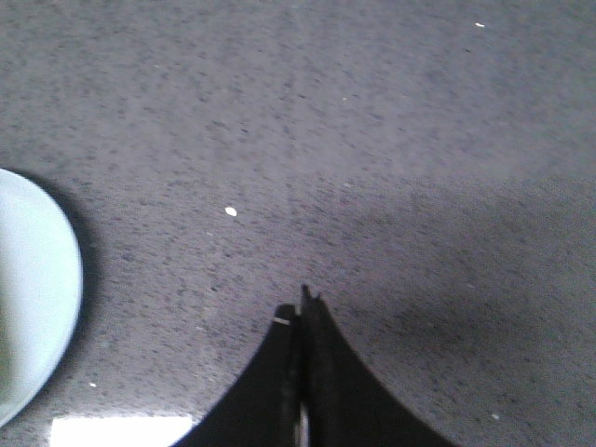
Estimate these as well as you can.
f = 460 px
[request] In this picture, how far from the camera is the spot at pixel 34,345? Roughly is fine.
[reply] Approximately 297 mm.
[request] In this picture, how far from the camera is the spot at pixel 562,190? Roughly is fine.
[reply] Approximately 326 mm.
[request] In this picture, how far from the camera is the spot at pixel 84,293? Roughly is fine.
[reply] Approximately 312 mm.
[request] In this picture, how far from the camera is the spot at pixel 355,266? Roughly is fine.
[reply] Approximately 313 mm.
[request] In this picture, how far from the camera is the spot at pixel 544,68? Roughly is fine.
[reply] Approximately 352 mm.
[request] In this picture, how far from the camera is the spot at pixel 162,180? Roughly is fine.
[reply] Approximately 333 mm.
[request] How far is the spot at pixel 332,161 from where the picture was taken? Roughly is fine.
[reply] Approximately 335 mm.
